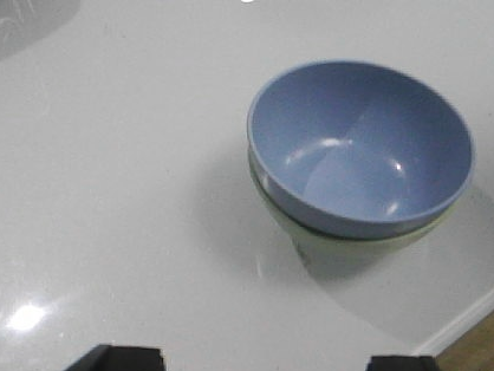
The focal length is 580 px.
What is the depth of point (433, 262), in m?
0.37
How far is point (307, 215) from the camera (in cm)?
31.1
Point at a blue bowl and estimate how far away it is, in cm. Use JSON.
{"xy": [362, 154], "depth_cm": 39.4}
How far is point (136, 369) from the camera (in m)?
0.11
